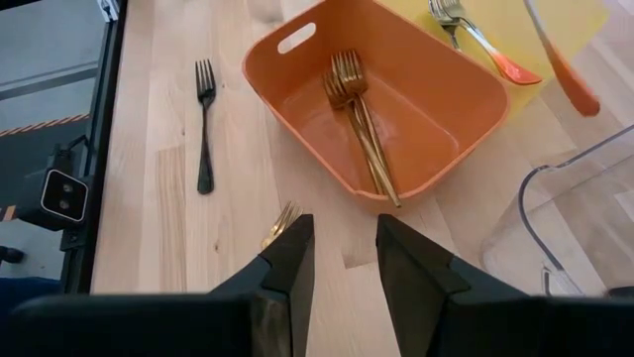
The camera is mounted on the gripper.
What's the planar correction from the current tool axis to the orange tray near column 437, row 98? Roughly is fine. Right 11 cm, then up 2 cm
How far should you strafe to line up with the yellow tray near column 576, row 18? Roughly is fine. Right 23 cm
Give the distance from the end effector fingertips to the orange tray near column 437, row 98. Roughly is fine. 25 cm
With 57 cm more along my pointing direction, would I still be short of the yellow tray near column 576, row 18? No
